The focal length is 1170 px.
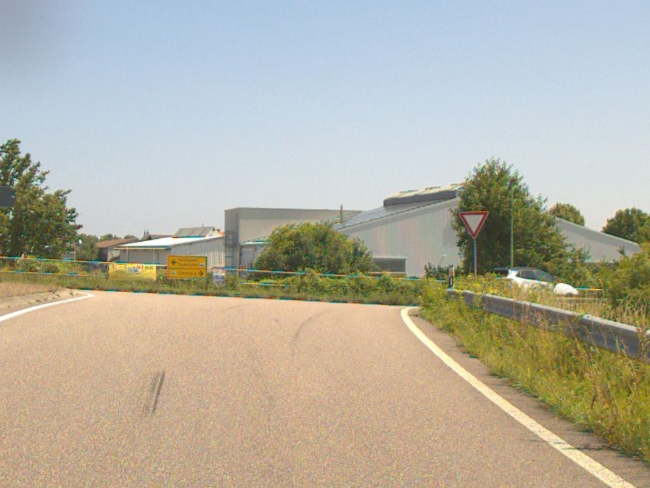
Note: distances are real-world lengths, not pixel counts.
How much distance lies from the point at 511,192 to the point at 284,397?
4948 centimetres

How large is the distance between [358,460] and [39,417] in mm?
2666

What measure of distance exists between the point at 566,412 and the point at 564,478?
306 centimetres

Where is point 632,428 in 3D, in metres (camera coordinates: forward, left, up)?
(9.35, -2.36, -1.35)

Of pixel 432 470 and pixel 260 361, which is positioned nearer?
pixel 432 470

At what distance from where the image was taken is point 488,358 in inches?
608

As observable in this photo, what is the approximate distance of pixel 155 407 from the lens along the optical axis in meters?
9.61

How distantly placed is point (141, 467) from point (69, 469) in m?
0.46

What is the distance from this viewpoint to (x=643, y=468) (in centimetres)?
832

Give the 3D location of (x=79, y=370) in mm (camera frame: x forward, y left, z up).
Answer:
(11678, 2474, -1224)

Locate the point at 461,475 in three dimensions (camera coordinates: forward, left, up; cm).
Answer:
(761, -86, -140)

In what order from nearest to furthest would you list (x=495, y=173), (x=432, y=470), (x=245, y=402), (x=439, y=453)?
(x=432, y=470)
(x=439, y=453)
(x=245, y=402)
(x=495, y=173)

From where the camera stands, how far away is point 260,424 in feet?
29.9

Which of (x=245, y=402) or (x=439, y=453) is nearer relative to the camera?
(x=439, y=453)

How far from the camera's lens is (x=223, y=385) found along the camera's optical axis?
36.2 ft

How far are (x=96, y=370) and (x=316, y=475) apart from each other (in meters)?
4.92

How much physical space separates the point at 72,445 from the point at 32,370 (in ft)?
12.0

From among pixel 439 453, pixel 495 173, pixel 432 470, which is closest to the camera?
pixel 432 470

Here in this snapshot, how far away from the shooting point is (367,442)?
8637mm

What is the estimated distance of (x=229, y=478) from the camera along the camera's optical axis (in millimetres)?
7201

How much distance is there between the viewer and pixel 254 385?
11.2 metres

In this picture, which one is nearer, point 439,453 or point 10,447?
point 10,447

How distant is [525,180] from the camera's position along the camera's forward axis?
59306 mm
